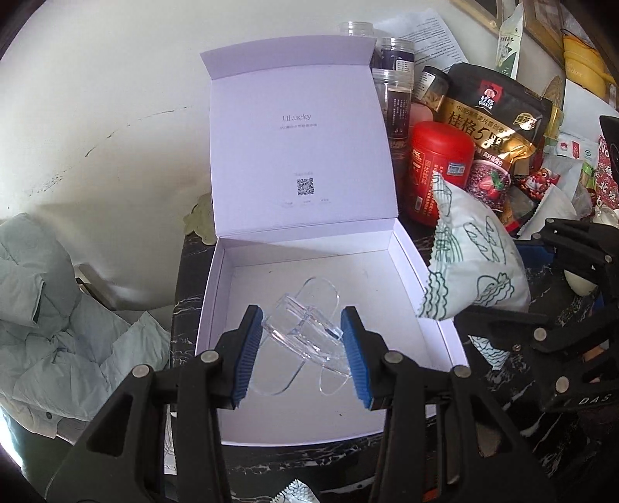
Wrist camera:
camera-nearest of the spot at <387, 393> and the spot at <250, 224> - the spot at <387, 393>
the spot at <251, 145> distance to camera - 26.4 cm
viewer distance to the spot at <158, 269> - 56.5 cm
